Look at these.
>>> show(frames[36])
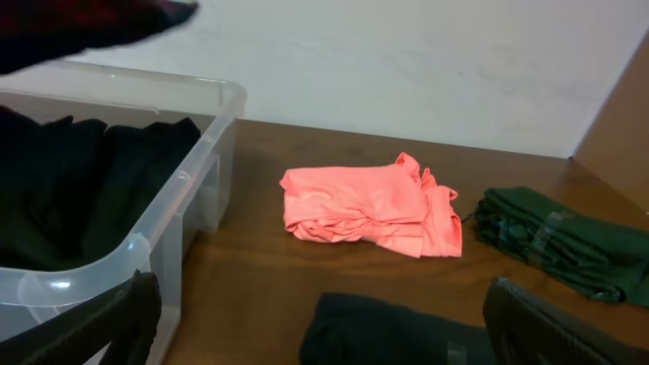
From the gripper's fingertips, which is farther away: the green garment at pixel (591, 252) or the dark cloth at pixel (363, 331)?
the green garment
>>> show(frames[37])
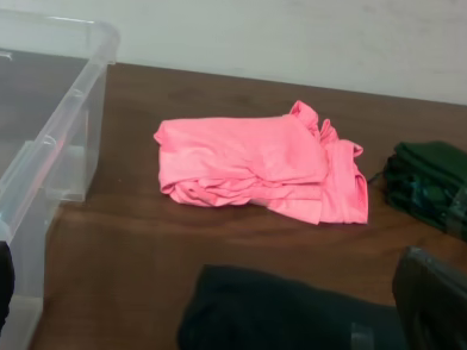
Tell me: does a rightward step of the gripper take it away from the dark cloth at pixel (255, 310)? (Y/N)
N
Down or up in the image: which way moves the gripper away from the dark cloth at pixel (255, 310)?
up
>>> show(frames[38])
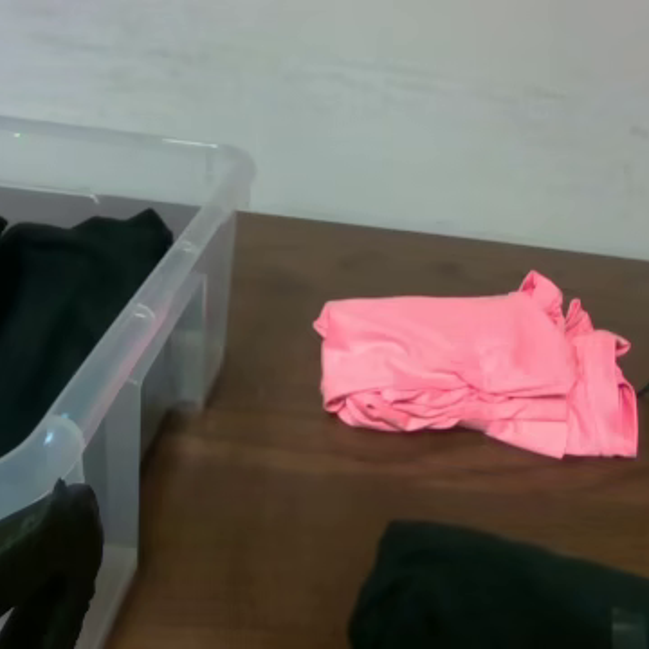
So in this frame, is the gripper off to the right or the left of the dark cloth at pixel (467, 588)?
left
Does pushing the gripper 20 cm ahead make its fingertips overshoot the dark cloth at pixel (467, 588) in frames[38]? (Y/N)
Y
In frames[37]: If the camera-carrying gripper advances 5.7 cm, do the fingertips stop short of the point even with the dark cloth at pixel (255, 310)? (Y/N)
Y
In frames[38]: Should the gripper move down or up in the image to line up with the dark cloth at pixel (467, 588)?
down
